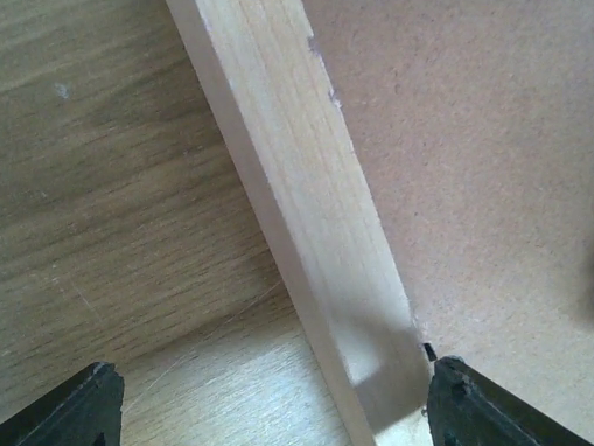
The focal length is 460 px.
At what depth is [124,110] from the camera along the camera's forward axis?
0.10 metres

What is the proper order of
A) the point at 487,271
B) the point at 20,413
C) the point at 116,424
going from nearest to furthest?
the point at 20,413 < the point at 116,424 < the point at 487,271

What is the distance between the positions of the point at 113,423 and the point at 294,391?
4.6cm

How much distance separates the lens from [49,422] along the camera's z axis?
66 mm

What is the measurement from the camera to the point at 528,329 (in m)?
0.12

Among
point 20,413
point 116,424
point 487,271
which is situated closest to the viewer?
point 20,413

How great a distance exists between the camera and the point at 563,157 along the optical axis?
4.46 inches

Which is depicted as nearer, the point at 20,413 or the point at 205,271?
the point at 20,413

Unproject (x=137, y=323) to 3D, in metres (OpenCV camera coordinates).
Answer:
(-0.037, 0.023, 0.102)

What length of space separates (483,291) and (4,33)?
11.8 centimetres

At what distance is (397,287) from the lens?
94 mm

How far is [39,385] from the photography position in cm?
9.7

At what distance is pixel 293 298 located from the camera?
10.8 cm

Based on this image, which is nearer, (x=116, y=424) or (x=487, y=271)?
(x=116, y=424)

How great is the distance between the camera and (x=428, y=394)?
0.10 meters

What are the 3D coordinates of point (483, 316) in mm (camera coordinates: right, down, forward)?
(45, 23, 112)

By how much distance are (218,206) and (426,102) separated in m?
0.05

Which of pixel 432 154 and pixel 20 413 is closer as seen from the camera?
pixel 20 413

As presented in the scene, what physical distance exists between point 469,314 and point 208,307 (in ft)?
0.20

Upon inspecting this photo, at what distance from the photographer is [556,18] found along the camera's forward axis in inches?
4.23

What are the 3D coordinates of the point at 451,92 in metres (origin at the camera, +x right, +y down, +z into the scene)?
(0.033, -0.028, 0.100)

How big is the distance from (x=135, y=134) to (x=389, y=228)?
0.06 m
